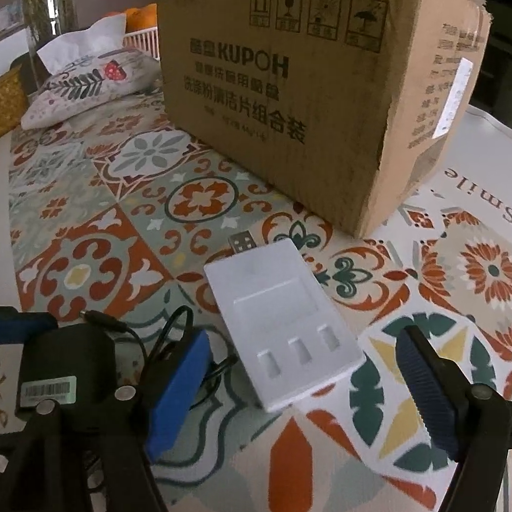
In the real world, how wide is the white battery charger? Give it in millimetres. Return JSON.
Answer:
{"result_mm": 47}
Hey, which is nearer the camera, the white battery charger or the floral tissue pouch? Return JSON.
Answer:
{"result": "white battery charger"}
Between the adapter at column 60, row 370 and the floral tissue pouch at column 95, row 83, how far is it? Give it in millimetres. Return JSON.
Answer:
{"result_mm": 376}
